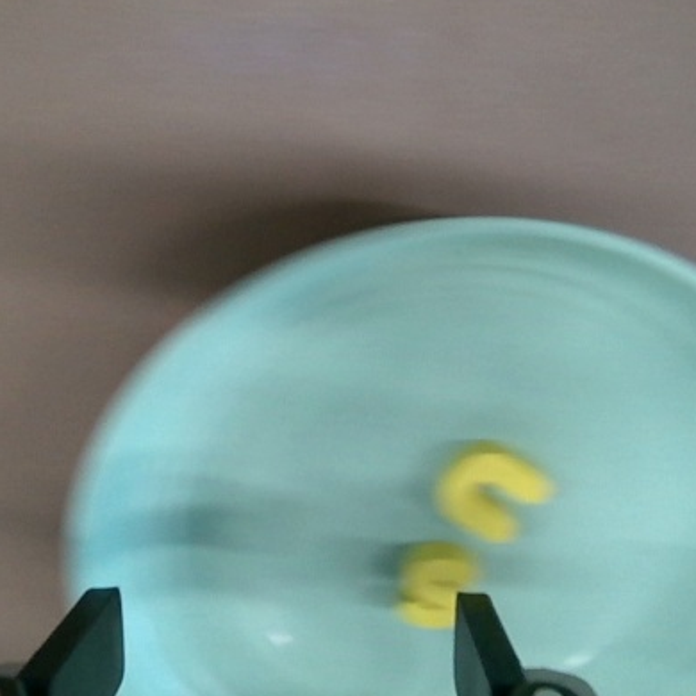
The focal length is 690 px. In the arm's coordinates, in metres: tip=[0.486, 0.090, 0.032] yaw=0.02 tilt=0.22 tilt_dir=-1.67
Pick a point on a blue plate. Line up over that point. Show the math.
Blue plate: pixel (261, 468)
Where the gripper would land: (303, 538)
Offset right in the picture ≈ -0.012 m
Offset up in the picture ≈ 0.022 m
Picture right, in the arm's axes = (cos(yaw), sin(yaw)) = (cos(0.02), sin(0.02)) = (1.000, 0.020)
Picture up, in the arm's axes = (-sin(yaw), cos(yaw)) = (-0.020, 1.000)
Move = offset right · picture right + offset up · picture up = -0.012 · (1.000, 0.020) + 0.022 · (-0.020, 1.000) = (-0.012, 0.022) m
Target = tip + move = (0.486, 0.090) + (-0.012, 0.022) = (0.474, 0.112) m
Distance to move = √((-0.012)² + 0.022²) = 0.025 m
Already lined up (within 0.02 m)? 0.025 ≥ 0.02, so no
